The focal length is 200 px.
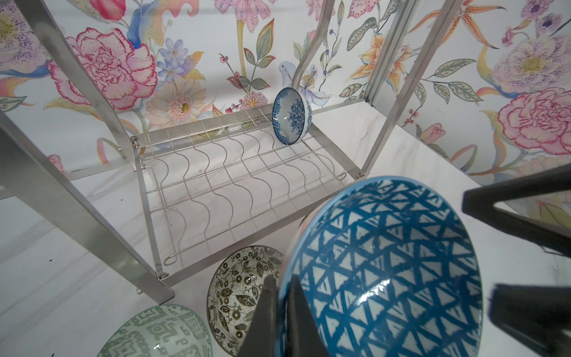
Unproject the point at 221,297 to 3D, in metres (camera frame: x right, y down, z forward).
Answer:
(-0.081, 0.152, 0.263)

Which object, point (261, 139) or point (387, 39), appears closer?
point (261, 139)

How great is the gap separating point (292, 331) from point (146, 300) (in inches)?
12.32

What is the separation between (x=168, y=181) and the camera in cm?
41.2

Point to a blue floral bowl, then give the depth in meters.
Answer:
(291, 120), 0.503 meters

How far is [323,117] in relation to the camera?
628mm

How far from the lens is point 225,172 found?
44.5cm

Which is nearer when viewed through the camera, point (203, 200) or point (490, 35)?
point (203, 200)

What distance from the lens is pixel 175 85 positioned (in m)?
0.434

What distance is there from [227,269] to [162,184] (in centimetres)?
23.8

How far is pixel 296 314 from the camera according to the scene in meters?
0.070

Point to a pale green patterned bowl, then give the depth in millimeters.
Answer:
(161, 334), 244 millimeters

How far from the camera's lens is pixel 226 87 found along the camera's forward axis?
49.7 centimetres

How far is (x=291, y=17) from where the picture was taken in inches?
18.62

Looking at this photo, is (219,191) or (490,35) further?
(490,35)

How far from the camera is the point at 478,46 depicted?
19.38 inches

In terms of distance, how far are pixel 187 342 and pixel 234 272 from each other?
0.088m

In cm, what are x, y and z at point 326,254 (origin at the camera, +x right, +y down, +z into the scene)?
(2.9, 4.9, 13.0)

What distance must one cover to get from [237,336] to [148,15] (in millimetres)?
488
